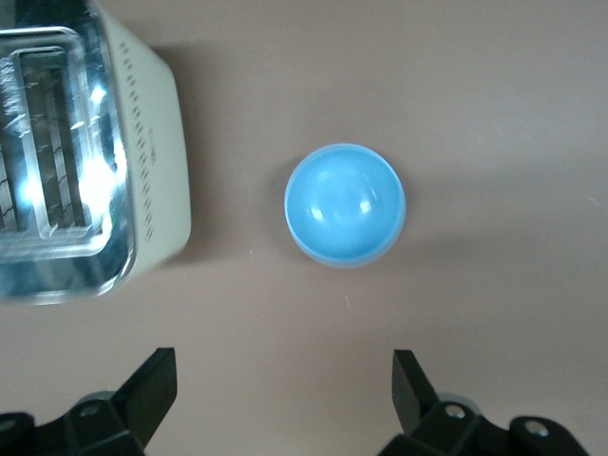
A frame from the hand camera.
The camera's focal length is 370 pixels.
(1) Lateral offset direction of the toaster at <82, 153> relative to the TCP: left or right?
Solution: Left.
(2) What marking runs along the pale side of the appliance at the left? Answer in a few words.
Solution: Rows of small dark marks
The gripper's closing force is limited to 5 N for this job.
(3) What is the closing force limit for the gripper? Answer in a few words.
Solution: 5 N
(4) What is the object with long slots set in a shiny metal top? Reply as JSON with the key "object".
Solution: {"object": "toaster"}
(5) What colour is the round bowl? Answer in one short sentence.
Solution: The bowl is blue.
